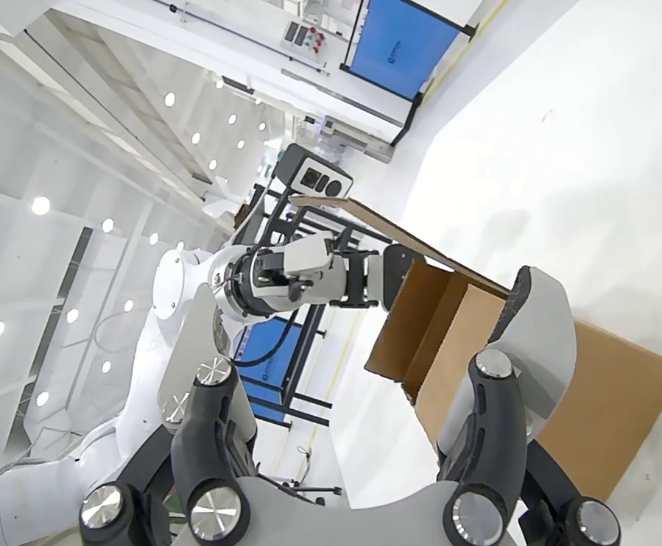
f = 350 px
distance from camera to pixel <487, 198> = 0.37m
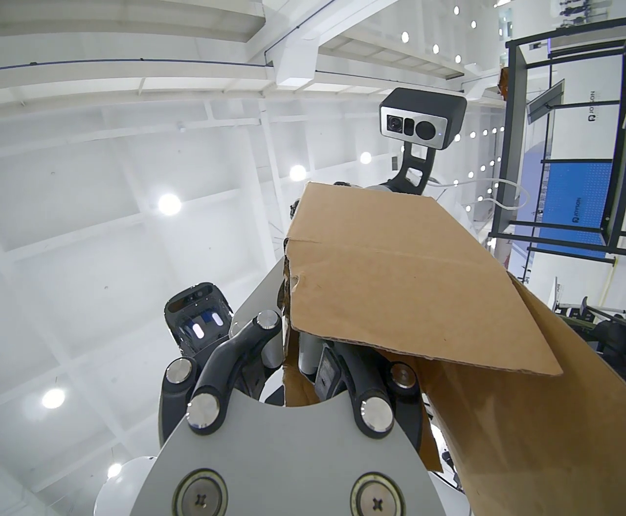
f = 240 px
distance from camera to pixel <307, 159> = 3.68m
